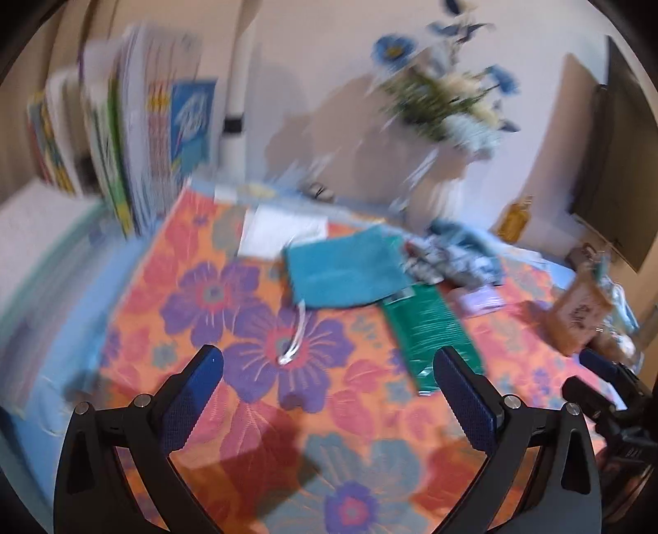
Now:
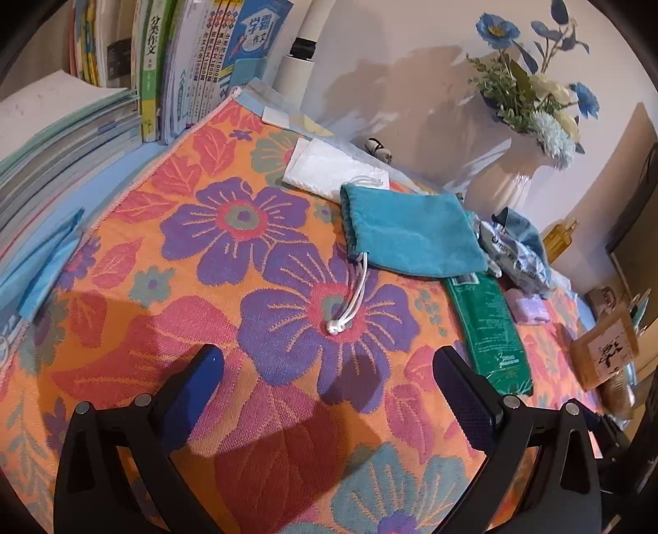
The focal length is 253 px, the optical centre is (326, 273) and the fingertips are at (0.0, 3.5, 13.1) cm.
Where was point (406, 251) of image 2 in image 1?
[337, 289]
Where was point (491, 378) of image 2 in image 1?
[429, 373]
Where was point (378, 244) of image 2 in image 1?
[313, 290]
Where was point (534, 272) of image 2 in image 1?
[469, 271]
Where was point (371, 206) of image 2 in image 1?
[306, 259]
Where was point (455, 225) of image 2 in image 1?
[379, 254]
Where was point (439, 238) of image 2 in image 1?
[368, 268]
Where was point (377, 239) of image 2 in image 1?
[312, 286]
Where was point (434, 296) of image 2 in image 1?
[369, 317]
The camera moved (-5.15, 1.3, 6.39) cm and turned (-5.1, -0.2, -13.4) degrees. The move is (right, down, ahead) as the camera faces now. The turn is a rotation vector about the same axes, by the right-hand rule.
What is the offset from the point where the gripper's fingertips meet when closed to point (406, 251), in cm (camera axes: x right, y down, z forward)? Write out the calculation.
In image 1: (337, 289)
Lens distortion: small
Corrected for the turn = (337, 289) rotated by (5.1, 0.2, 13.4) degrees = (336, 269)
Disparity in x = 336 - 406 = -70 px
Pixels from centre = 336 - 326 = 10 px
Depth = (focal length · move right - pixels from centre · move ahead) / disparity = (253 · (-5.15) - 10 · 6.39) / (-70) = (-1302.95 - 63.9) / (-70) = -1366.85 / (-70) = 19.5 cm
Right of the camera ≈ 6.4 cm
Down from the camera ≈ -1.8 cm
Offset = (right, down, depth) - fingertips = (6.4, -1.8, 19.5) - (0.0, 3.5, 13.1) = (6.4, -5.3, 6.4) cm
Between the fingers? no
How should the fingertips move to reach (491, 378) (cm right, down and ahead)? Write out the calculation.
In image 1: (429, 373)
Lens distortion: too large to triangulate
Estimated depth ≈ 15.0 cm
Right of the camera ≈ 12.5 cm
Down from the camera ≈ 7.9 cm
Offset = (right, down, depth) - fingertips = (12.5, 7.9, 15.0) - (0.0, 3.5, 13.1) = (12.5, 4.4, 1.9) cm
Between the fingers? no
